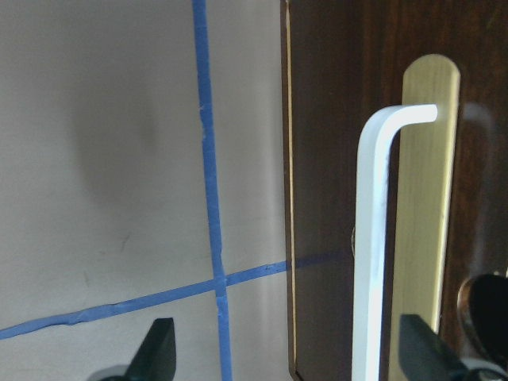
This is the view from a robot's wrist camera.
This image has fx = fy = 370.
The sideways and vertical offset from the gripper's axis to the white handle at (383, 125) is 4.0 cm right and 8.5 cm up.
